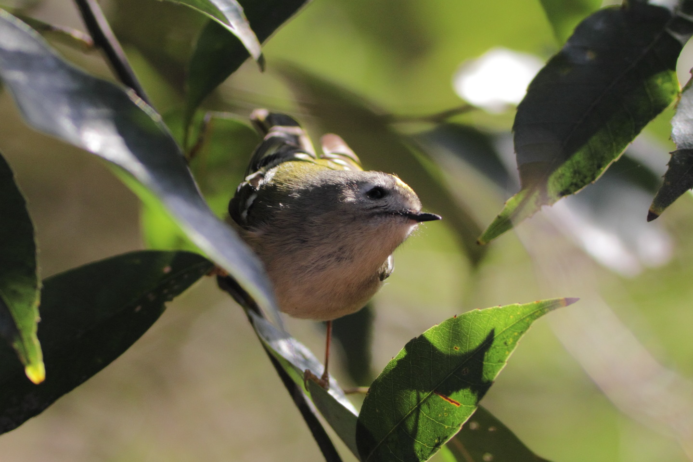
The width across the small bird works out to 4.4 centimeters.
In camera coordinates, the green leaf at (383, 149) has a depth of 27.5 centimeters.
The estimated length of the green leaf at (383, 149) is 9.2 centimeters.
